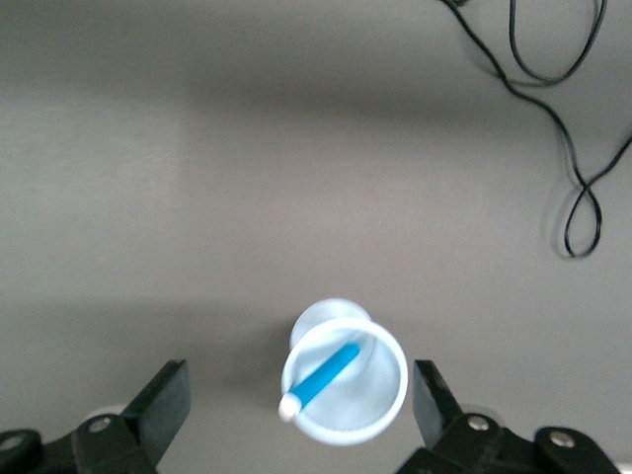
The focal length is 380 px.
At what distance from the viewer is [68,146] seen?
343 mm

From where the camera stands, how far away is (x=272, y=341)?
1.190ft

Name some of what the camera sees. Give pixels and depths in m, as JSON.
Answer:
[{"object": "blue marker", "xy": [318, 380], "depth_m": 0.282}, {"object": "blue cup", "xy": [345, 387], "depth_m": 0.341}]

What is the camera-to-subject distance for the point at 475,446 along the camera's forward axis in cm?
9.4

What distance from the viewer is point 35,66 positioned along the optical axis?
0.340m

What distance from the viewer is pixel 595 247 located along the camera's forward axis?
0.389 meters

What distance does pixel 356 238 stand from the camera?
0.368 m

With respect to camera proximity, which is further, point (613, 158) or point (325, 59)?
point (613, 158)

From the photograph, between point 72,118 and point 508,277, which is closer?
point 72,118

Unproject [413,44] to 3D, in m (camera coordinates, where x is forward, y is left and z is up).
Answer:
(0.369, -0.092, 0.188)

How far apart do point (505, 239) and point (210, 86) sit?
0.321 m

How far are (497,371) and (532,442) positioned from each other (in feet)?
1.045

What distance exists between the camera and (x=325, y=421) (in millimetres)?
288

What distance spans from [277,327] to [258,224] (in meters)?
0.099

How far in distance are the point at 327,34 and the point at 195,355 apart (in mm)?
329

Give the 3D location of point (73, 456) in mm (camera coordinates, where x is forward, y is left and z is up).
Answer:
(98, 64, -57)

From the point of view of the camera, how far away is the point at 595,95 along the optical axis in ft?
1.268

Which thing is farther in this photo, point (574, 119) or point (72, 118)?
point (574, 119)
